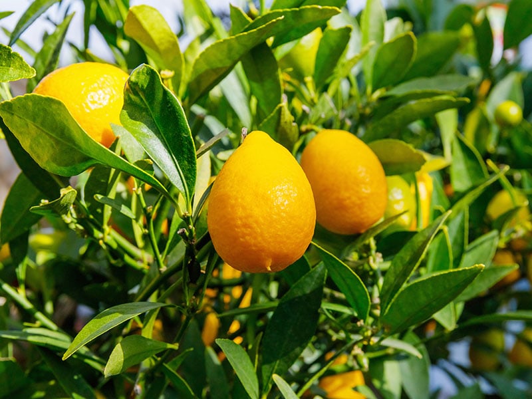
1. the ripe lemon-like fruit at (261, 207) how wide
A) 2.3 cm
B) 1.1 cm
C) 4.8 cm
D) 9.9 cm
C)
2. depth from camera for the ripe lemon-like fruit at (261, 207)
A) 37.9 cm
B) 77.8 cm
A)
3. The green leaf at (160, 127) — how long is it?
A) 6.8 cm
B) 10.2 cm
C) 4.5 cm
A)
